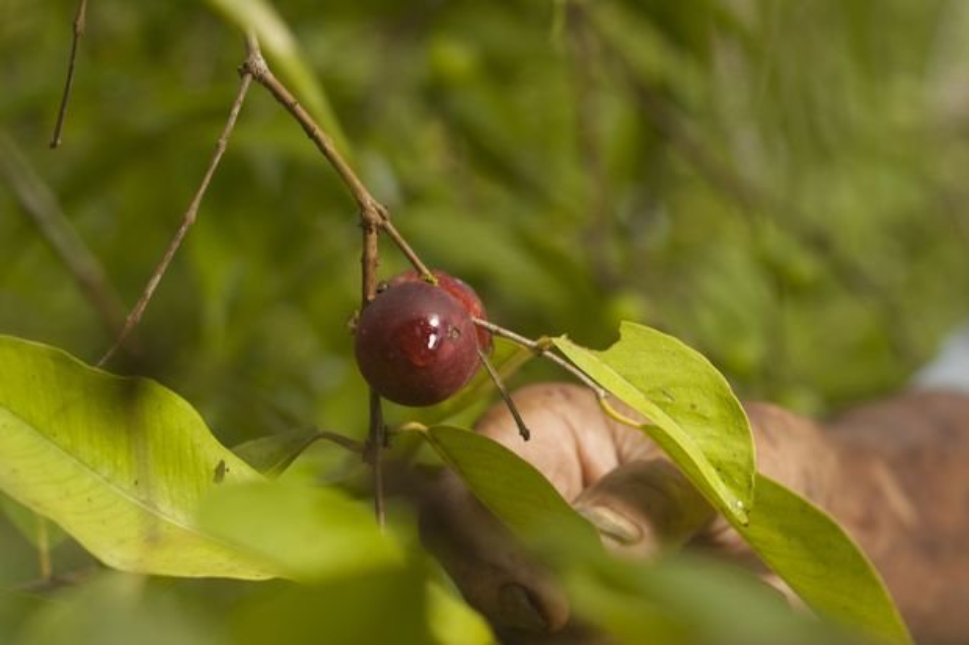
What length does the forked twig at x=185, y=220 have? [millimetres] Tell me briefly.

The object referred to as the forked twig at x=185, y=220 is roughly 59 millimetres long.

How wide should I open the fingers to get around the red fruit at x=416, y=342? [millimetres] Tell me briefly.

To fit around the red fruit at x=416, y=342, the fingers should spread 22 millimetres.

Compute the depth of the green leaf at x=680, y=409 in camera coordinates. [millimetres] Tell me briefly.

Along the camera's viewing axis, the green leaf at x=680, y=409 is 418 millimetres out.

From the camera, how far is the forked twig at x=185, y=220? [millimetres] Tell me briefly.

Seen from the camera, the forked twig at x=185, y=220 lies at a depth of 425 millimetres.

